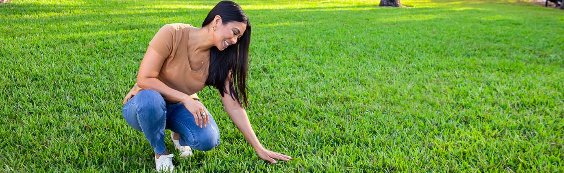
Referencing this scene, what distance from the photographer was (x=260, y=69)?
4496 millimetres

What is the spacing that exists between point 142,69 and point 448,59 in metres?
4.50

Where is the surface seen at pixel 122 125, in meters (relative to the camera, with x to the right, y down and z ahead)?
(-1.14, 0.28, 2.82)

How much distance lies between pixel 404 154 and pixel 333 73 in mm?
1954

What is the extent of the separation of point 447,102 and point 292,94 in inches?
56.1

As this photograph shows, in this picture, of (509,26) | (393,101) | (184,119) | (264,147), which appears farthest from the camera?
(509,26)

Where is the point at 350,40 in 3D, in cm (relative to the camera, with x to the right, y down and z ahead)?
(115, -77, 659)

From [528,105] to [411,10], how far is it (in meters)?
10.7

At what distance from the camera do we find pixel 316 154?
2.54 metres

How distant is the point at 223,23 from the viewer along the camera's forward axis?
203cm

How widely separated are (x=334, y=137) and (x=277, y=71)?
5.85 feet

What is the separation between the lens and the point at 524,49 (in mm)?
6457

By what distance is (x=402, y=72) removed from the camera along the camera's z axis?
462 cm

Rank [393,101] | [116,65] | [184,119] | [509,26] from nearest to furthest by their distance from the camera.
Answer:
[184,119], [393,101], [116,65], [509,26]

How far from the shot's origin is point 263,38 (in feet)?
21.0

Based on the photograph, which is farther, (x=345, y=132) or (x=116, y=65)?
(x=116, y=65)

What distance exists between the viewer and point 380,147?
105 inches

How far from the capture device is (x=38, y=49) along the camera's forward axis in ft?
15.3

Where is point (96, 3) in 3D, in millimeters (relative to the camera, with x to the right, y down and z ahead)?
(-4184, -1863, 8875)

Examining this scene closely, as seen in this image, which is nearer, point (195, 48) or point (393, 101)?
point (195, 48)

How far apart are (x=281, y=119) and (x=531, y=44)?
233 inches

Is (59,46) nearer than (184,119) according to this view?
No

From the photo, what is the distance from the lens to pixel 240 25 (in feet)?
6.70
